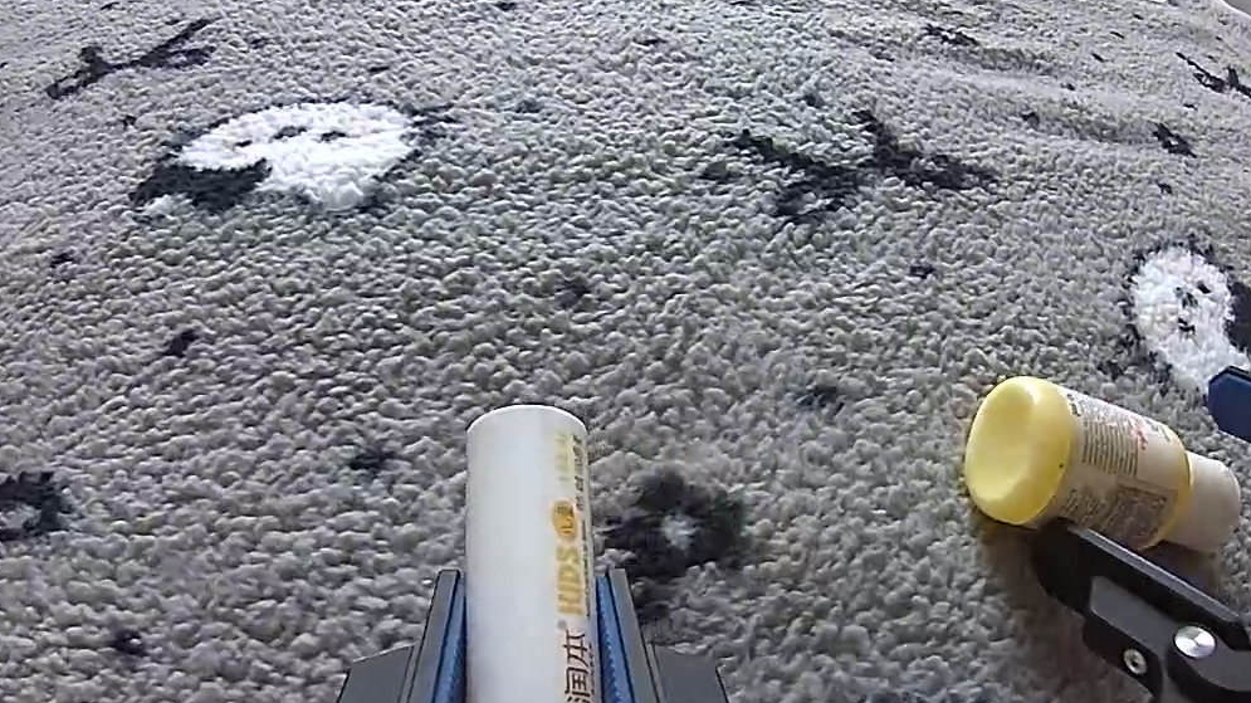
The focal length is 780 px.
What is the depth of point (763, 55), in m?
0.27
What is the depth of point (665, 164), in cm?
22.2
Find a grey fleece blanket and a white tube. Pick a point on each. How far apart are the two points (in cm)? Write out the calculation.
Grey fleece blanket: at (20, 354), depth: about 18.2 cm
White tube: at (531, 603), depth: about 10.3 cm
Difference across the image: about 15.0 cm
Depth difference = 18.2 - 10.3 = 7.9 cm
Distance = sqrt(difference across the image^2 + depth difference^2) = sqrt(15.0^2 + 7.9^2) = 17.0 cm
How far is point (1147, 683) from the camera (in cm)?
10.0
